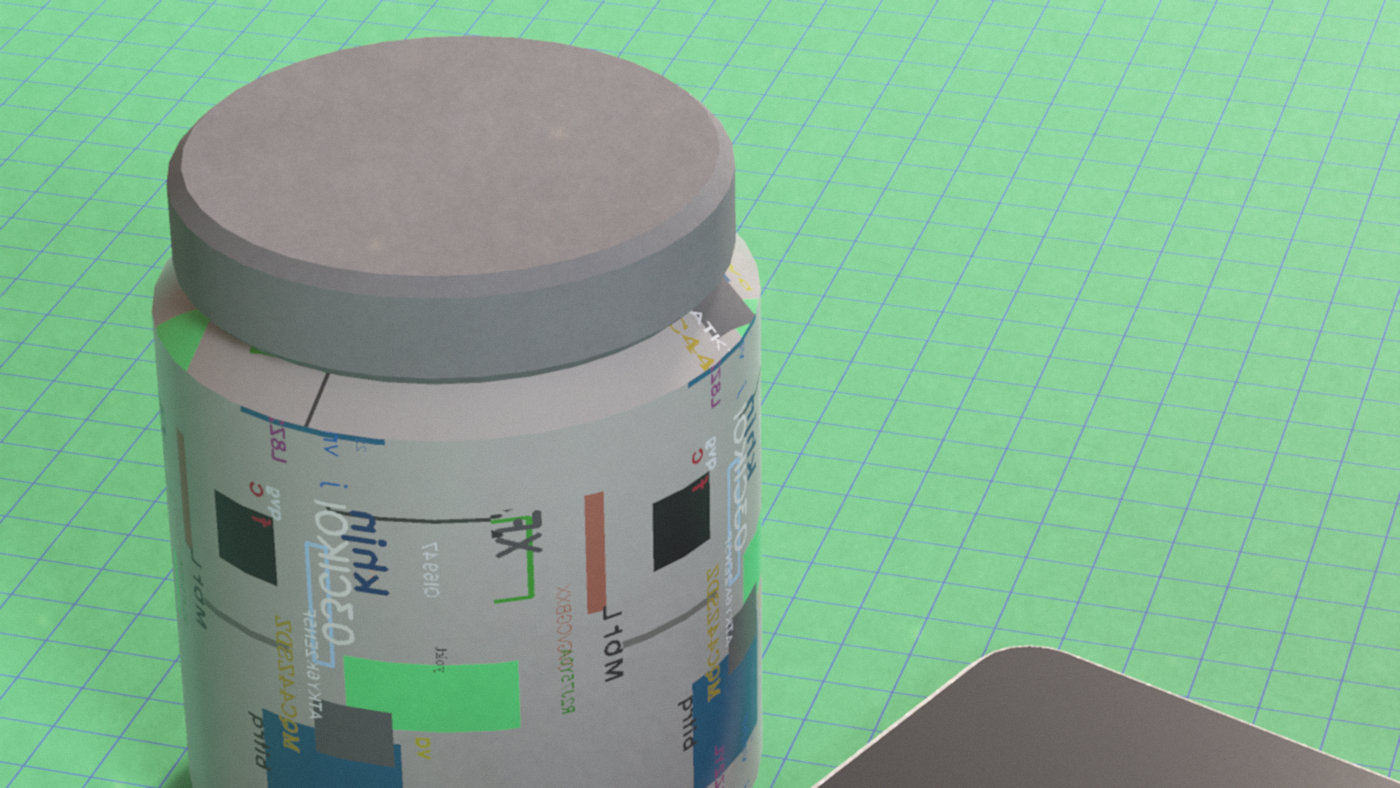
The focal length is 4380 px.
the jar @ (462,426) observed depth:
21 in
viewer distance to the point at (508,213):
21 in
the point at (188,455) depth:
22 in
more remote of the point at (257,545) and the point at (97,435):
The point at (97,435)
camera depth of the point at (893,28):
32 in
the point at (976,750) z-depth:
23 in
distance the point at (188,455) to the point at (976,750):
5 in
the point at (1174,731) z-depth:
24 in
